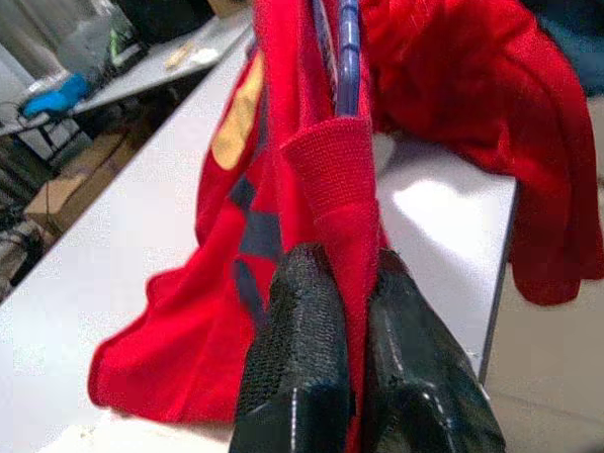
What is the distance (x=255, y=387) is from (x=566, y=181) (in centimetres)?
39.7

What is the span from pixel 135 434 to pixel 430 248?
27.3 cm

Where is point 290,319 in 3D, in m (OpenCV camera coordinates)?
(-0.002, 0.014, 0.063)

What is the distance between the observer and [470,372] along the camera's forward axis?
0.061m

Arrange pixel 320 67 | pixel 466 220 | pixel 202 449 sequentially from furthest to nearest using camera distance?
pixel 466 220
pixel 202 449
pixel 320 67

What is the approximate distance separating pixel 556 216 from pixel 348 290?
1.269 feet

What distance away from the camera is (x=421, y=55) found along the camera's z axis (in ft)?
1.205

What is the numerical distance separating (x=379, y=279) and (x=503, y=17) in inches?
16.80

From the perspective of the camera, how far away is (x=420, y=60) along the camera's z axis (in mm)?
369

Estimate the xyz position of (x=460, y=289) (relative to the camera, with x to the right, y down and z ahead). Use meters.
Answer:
(0.120, 0.048, 0.305)

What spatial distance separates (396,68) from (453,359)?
38.5 cm

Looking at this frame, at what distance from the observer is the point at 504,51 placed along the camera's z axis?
381mm

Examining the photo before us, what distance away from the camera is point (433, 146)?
41.8cm

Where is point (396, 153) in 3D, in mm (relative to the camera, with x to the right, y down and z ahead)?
(101, -79, 436)

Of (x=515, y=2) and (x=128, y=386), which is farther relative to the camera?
(x=515, y=2)

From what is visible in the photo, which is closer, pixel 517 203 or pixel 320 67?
pixel 320 67

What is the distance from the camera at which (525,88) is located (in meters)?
0.367

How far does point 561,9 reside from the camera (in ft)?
1.317

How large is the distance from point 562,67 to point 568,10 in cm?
7.4

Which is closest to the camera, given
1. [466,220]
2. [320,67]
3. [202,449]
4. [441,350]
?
[441,350]

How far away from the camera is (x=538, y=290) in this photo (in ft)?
1.504

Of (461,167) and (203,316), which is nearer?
(203,316)

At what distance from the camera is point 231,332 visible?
27.8 cm
